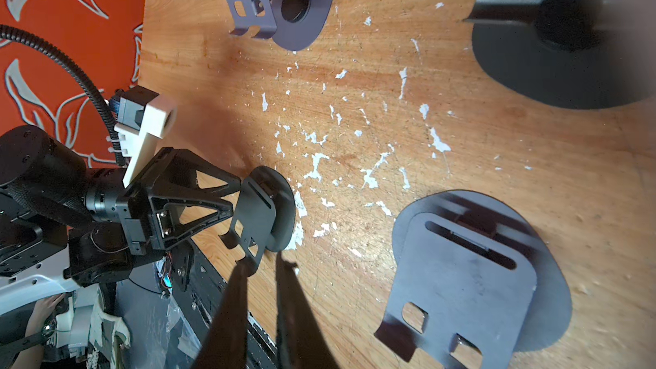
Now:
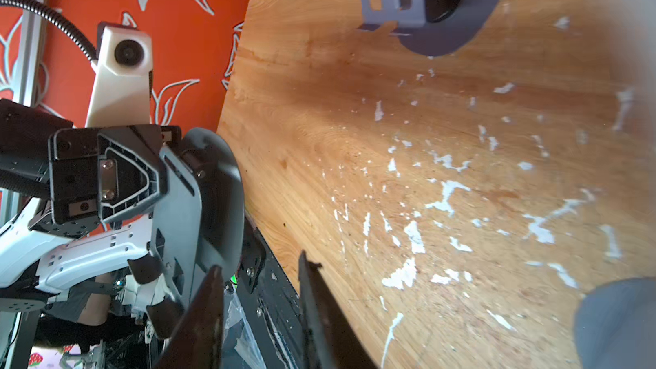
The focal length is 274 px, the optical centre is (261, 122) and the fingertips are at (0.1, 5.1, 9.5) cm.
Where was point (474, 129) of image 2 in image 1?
[327, 109]
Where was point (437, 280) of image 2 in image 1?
[317, 234]
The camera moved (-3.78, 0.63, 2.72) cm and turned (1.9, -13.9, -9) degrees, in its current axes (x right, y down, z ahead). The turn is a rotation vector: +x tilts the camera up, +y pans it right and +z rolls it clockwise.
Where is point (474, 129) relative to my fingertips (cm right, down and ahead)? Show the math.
Same point in image 1: (327, 109)
Lens distortion: small
Corrected for the turn = (327, 109) rotated by (-1.9, 13.9, 9) degrees = (404, 134)
Disparity in x = 404 - 474 = -70 px
Pixels from centre = 404 - 261 = 143 px
Depth = (focal length · move right - pixels from centre · move ahead) / disparity = (274 · (-3.78) - 143 · 2.72) / (-70) = (-1035.72 - 388.96) / (-70) = -1424.68 / (-70) = 20.4 cm
Right of the camera = (x - centre x) · depth / focal length = (474 - 261) · 20.4 / 274 = 15.9 cm
Down from the camera = (y - centre y) · depth / focal length = (129 - 122) · 20.4 / 274 = 0.5 cm
From the fingertips = (right, down, depth) - fingertips = (15.9, 0.5, 20.4) - (0.1, 5.1, 9.5) = (15.8, -4.6, 10.9) cm
Between the fingers? no
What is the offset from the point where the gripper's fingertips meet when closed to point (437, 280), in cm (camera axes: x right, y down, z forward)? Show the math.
Same point in image 1: (317, 234)
Lens distortion: small
Corrected for the turn = (317, 234) rotated by (-1.9, 13.9, 9) degrees = (371, 267)
Disparity in x = 371 - 437 = -66 px
Pixels from centre = 371 - 261 = 110 px
Depth = (focal length · move right - pixels from centre · move ahead) / disparity = (274 · (-3.78) - 110 · 2.72) / (-66) = (-1035.72 - 299.2) / (-66) = -1334.92 / (-66) = 20.2 cm
Right of the camera ≈ 13.0 cm
Down from the camera ≈ 10.8 cm
From the fingertips = (right, down, depth) - fingertips = (13.0, 10.8, 20.2) - (0.1, 5.1, 9.5) = (12.9, 5.7, 10.7) cm
Between the fingers? no
